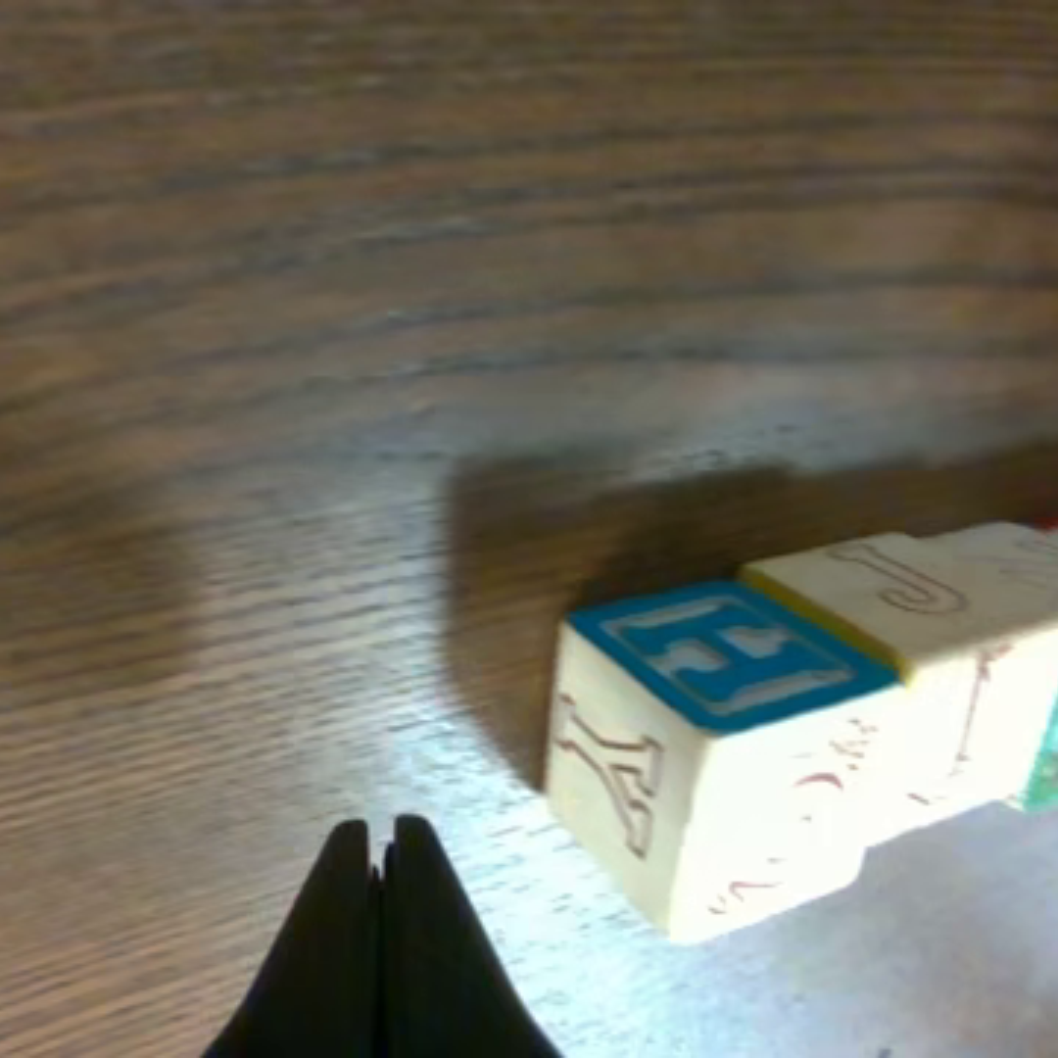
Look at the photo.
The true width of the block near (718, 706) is 4.1cm.
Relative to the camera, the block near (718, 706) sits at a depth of 10.9cm.
